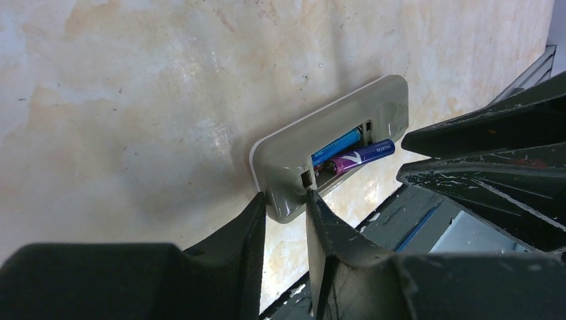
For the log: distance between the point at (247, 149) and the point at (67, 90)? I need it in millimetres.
about 77 mm
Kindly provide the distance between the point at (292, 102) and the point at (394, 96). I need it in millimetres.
about 75 mm
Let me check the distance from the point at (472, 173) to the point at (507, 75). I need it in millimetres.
about 378 mm
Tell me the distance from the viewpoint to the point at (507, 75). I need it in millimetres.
about 409 mm
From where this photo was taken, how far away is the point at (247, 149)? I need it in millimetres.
about 149 mm
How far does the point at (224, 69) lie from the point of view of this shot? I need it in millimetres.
about 131 mm
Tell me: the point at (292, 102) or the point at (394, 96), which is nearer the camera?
the point at (292, 102)
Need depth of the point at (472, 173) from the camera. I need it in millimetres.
about 136 mm
